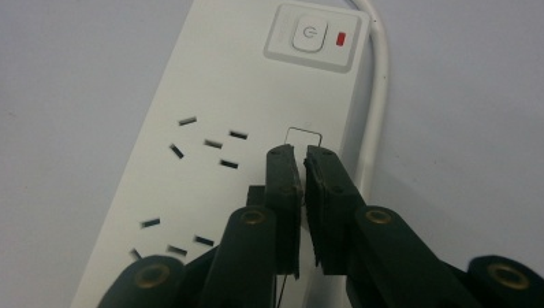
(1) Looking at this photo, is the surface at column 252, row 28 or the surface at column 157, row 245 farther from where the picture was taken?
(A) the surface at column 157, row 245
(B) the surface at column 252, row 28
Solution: B
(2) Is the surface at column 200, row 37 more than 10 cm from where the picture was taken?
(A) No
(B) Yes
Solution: B
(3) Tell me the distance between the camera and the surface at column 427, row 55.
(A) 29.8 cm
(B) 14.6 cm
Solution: B
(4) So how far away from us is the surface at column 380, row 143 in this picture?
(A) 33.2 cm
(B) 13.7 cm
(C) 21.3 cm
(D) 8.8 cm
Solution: B
